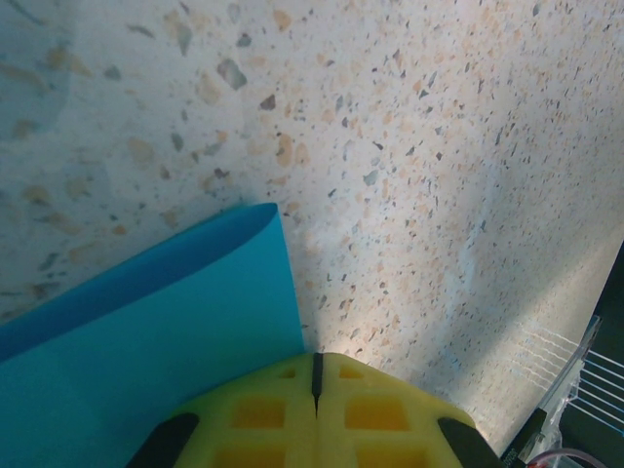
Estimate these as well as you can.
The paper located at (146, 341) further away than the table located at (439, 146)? No
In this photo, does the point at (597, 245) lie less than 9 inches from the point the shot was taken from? No
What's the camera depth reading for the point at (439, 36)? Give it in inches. 3.3 inches
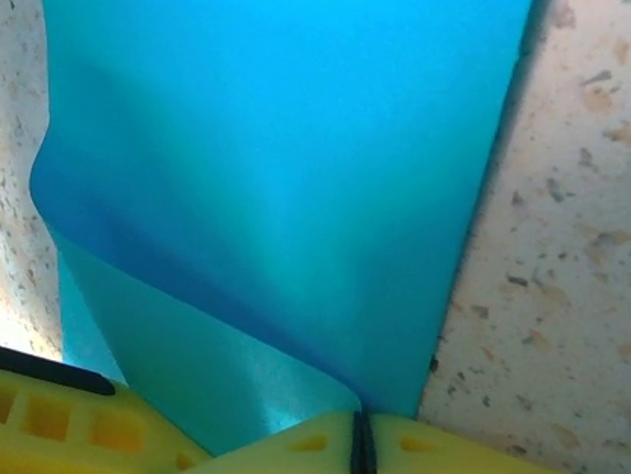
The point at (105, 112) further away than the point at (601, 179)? Yes
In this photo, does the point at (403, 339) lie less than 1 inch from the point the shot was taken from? No
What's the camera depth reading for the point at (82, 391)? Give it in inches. 4.7 inches
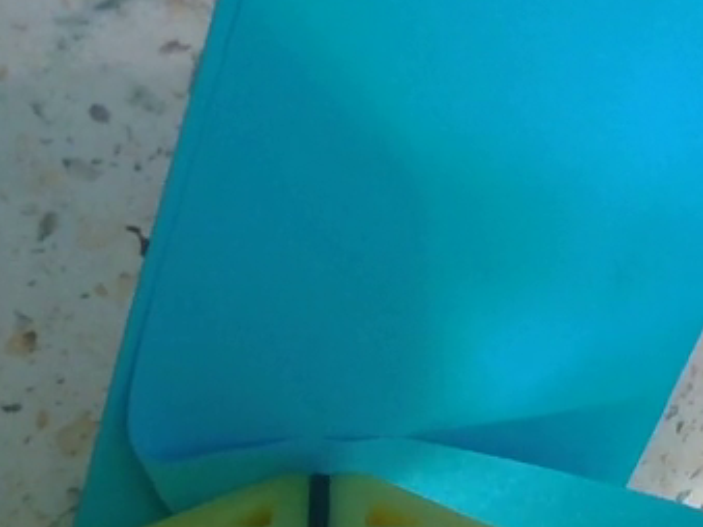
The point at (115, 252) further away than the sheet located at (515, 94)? No
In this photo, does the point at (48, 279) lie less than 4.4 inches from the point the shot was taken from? Yes
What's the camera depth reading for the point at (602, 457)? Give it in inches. 5.2 inches
